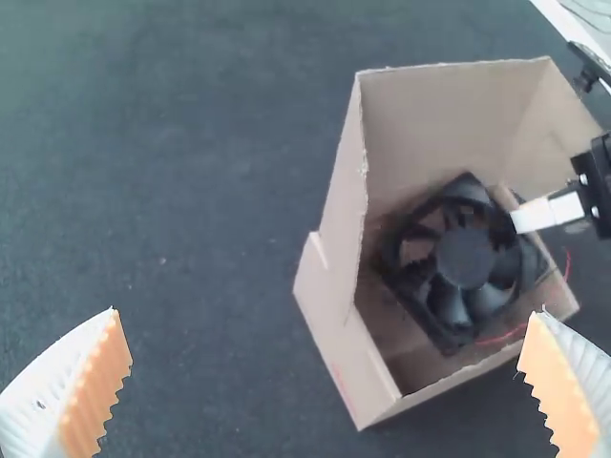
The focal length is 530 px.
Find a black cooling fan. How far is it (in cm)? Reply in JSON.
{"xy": [478, 266], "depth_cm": 35.0}
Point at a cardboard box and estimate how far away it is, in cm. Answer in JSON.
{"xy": [408, 155], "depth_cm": 34.3}
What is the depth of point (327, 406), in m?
0.385
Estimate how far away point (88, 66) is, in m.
0.509
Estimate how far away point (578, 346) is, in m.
0.107
